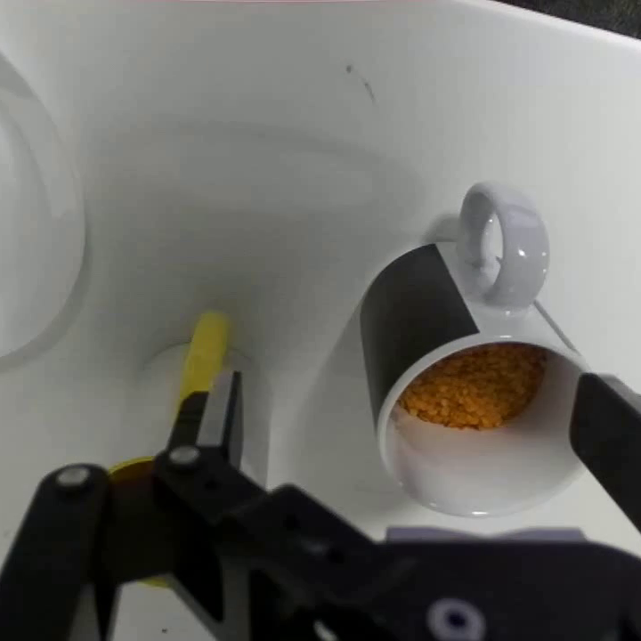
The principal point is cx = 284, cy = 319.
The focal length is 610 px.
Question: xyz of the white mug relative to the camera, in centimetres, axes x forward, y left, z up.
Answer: (24.4, -6.6, 0.6)

